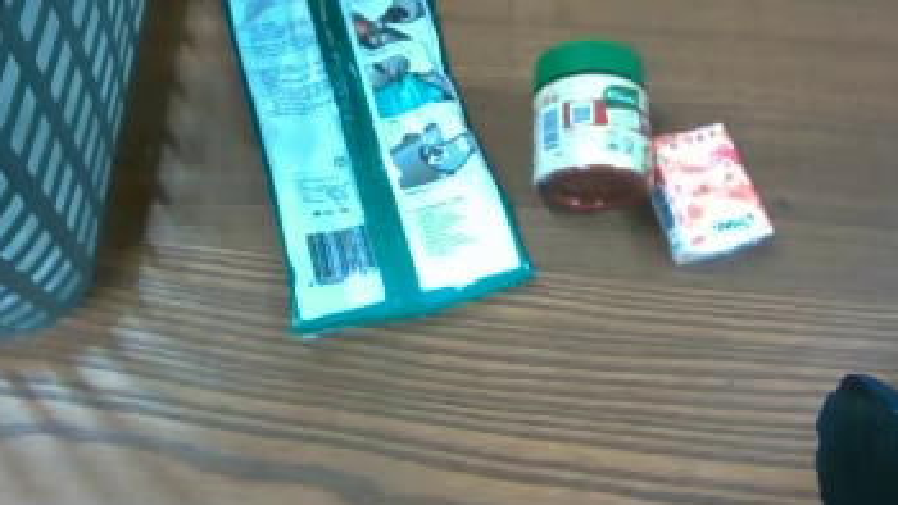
To start with the rightmost of the two items in the image, which should the arm pick up, the barcode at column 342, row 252 or the red packet at column 706, row 201? The red packet.
With only leftward moves allowed in the camera's view, which of the red packet at column 706, row 201 or the teal packet at column 393, row 208 should be moved to close the gap between them? The red packet.
Is the teal packet at column 393, row 208 more likely than the red packet at column 706, row 201 to fit entirely within the robot hand? No.
Would a positive result for the width of the red packet at column 706, row 201 minus the width of the teal packet at column 393, row 208 indicate a calculation mistake? Yes.
